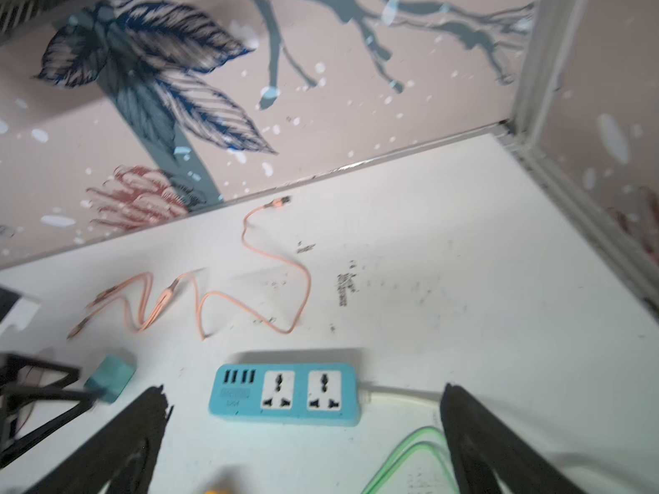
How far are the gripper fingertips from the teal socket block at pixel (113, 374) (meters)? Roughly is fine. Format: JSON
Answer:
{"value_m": 0.39}
